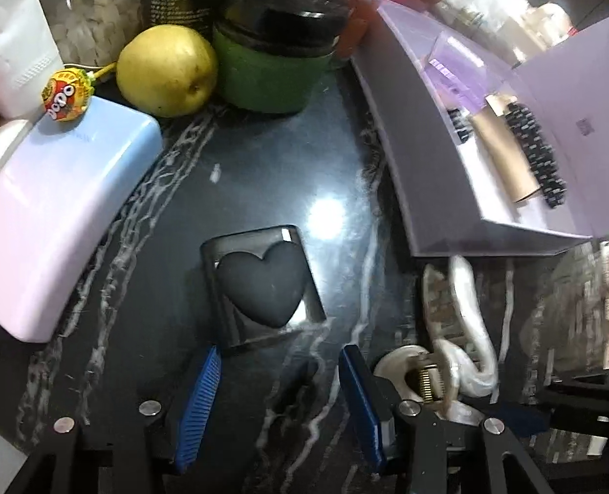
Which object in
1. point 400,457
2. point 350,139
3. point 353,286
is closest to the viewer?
point 400,457

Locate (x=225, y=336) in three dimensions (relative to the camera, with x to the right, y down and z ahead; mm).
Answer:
(-36, 41, 129)

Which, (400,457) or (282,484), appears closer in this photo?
(400,457)

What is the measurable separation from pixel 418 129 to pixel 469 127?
91mm

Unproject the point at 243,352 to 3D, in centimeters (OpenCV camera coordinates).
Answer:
(-3.0, 5.2, 13.9)

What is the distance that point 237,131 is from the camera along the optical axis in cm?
17.9

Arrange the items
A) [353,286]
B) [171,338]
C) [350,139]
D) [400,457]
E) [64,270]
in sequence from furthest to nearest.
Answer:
[350,139] > [353,286] > [171,338] > [64,270] > [400,457]

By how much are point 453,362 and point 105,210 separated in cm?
18.7

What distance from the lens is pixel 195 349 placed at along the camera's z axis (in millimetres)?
133

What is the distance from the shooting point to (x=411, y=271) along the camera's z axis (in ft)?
0.605

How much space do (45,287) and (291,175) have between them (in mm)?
147

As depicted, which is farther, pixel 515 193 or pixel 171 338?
pixel 515 193

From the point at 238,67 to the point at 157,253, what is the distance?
12.0cm

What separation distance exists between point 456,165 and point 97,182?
0.189 m

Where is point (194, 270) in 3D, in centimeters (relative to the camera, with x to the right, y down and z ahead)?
(-5.6, 1.1, 14.5)

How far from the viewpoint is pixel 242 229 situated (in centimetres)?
15.9

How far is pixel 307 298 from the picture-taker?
136 millimetres

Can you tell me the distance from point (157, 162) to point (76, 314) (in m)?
0.098

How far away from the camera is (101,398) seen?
109 millimetres

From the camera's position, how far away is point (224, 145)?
0.567ft

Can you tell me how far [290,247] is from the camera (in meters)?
0.140

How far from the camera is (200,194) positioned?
158 mm

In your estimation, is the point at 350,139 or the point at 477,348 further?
the point at 350,139
